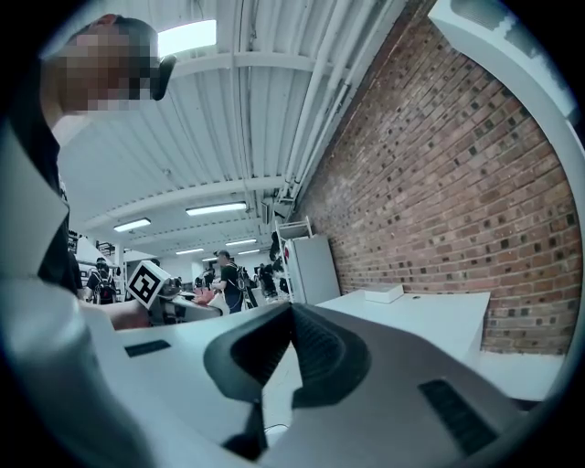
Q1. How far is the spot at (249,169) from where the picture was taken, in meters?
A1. About 2.29 m from the camera.

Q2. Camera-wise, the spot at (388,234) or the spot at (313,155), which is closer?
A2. It's the spot at (388,234).

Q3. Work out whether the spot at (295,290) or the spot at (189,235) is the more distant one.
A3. The spot at (189,235), I'd say.

